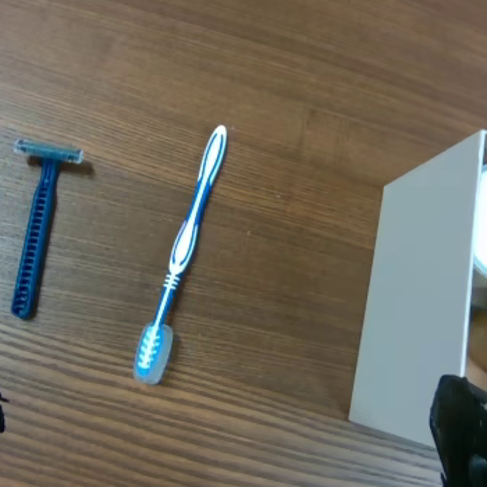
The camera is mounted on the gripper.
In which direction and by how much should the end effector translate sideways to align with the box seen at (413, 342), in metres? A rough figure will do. Right: 0.12 m
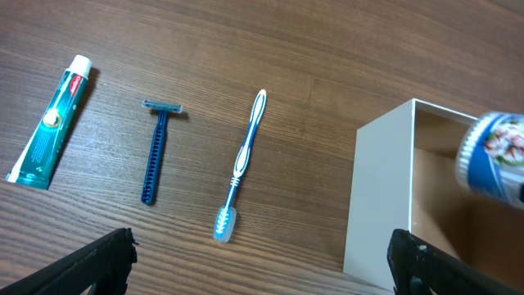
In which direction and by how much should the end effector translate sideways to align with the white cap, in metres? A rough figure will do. Left: 0.20 m
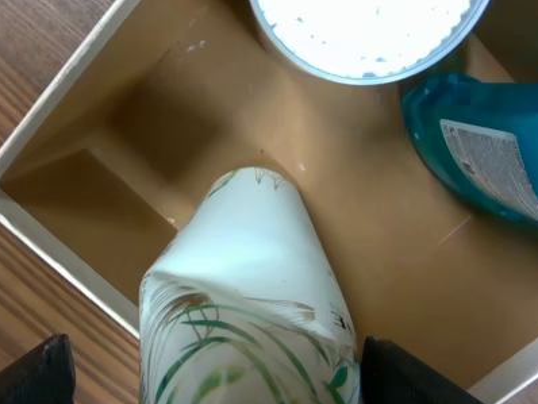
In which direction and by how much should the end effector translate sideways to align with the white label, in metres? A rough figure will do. Right: 0.09 m
